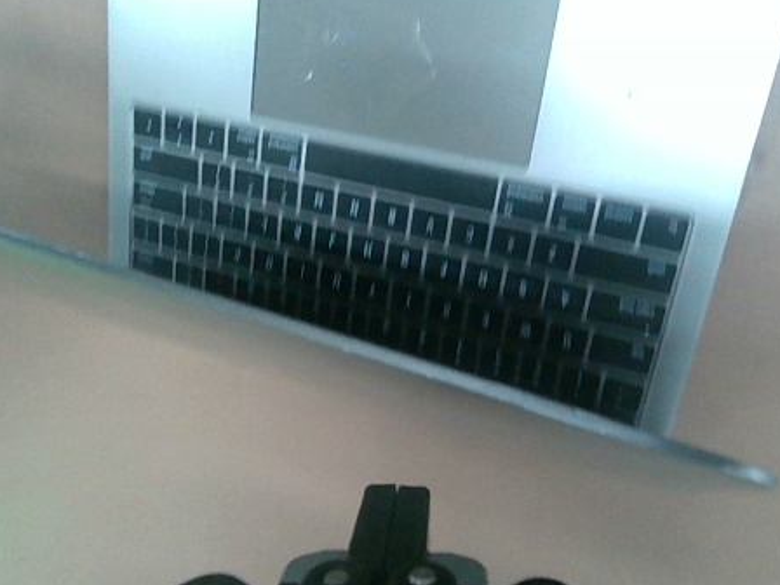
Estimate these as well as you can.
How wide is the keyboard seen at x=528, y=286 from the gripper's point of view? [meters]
about 0.089 meters

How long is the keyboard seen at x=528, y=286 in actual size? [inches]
about 10.6 inches

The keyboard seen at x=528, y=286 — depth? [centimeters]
about 29.1 centimeters

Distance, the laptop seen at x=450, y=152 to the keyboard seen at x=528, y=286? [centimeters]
about 6.6 centimeters

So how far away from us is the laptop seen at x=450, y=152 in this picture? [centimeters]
about 28.6 centimeters

